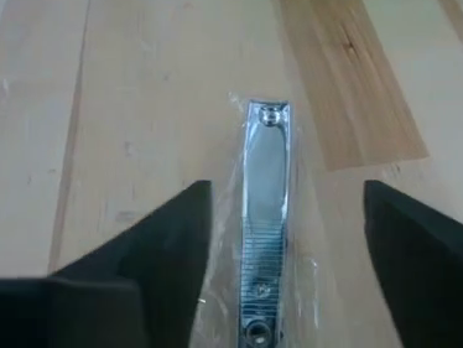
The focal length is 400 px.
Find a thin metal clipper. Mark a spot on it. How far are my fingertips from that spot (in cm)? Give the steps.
Where the fingertips would meet: pixel (294, 199), depth ≈ 11.0 cm
Thin metal clipper: pixel (268, 139), depth ≈ 13.9 cm
Forward = object depth − fingertip depth = 13.9 − 11.0 = 2.9 cm
Right of the fingertips ≈ -0.7 cm
Down from the fingertips ≈ -1.5 cm
Total distance = √(forward² + right² + down²) = √(2.9² + (-0.7)² + (-1.5)²) = 3.3 cm
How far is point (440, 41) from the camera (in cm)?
17.7
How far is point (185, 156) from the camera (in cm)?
14.9
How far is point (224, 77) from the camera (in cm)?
17.0
